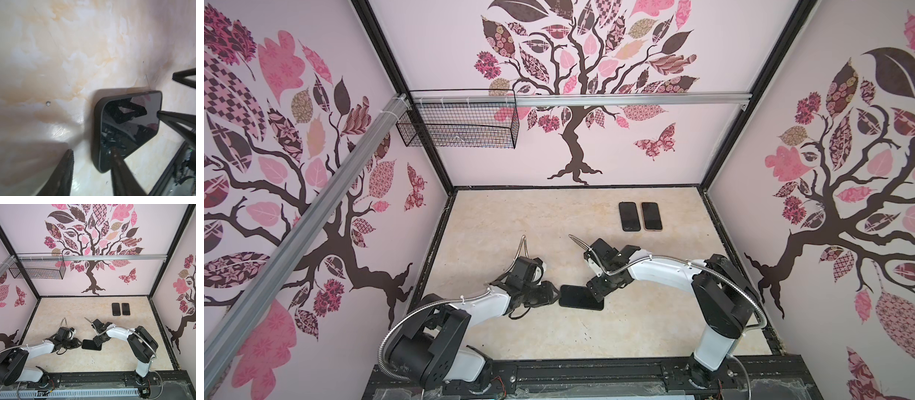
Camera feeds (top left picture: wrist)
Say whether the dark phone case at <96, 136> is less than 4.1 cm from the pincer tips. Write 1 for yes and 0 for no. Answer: 1
